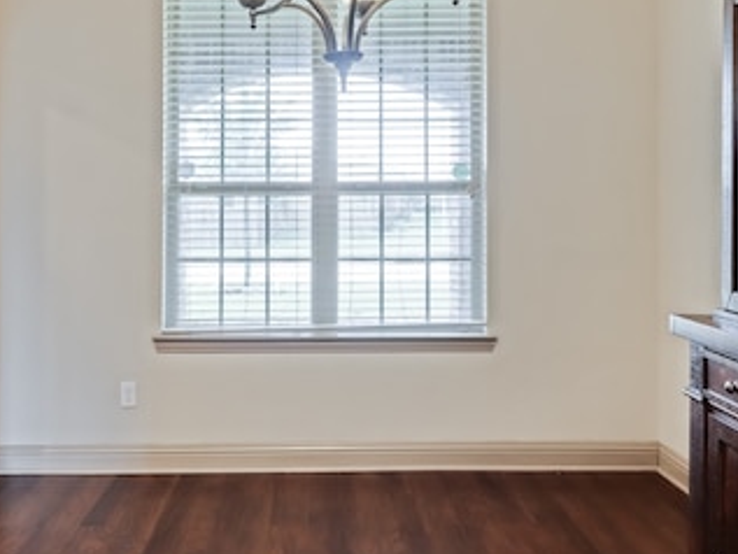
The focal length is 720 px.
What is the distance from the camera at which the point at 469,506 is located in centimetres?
329

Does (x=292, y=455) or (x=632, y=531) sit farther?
(x=292, y=455)

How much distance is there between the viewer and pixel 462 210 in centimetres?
367

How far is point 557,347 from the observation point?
3.70 m

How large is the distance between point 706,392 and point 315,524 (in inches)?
63.5

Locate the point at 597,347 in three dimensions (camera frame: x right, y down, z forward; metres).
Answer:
(1.14, 0.35, 3.71)

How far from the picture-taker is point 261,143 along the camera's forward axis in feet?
11.8

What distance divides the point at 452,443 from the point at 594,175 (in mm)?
1516

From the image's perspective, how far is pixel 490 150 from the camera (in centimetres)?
360

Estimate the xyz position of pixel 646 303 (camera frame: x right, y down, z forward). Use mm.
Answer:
(1378, 123, 3691)

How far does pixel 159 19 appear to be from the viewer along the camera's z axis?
136 inches

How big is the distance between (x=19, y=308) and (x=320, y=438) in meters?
1.63

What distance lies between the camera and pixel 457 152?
11.9 ft

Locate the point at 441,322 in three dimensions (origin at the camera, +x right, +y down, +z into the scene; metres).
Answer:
(0.36, 0.22, 3.69)

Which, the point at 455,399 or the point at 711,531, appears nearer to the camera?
the point at 711,531

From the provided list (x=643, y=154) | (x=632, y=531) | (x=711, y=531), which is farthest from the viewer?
(x=643, y=154)

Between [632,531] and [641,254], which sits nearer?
[632,531]

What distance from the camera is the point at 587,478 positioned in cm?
364

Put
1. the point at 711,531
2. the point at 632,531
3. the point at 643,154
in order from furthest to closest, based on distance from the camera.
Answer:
the point at 643,154 → the point at 632,531 → the point at 711,531

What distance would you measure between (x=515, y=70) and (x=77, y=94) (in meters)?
2.18

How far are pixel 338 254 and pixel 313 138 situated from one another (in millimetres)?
602

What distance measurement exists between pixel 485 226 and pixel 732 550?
1805mm

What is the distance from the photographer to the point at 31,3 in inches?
135
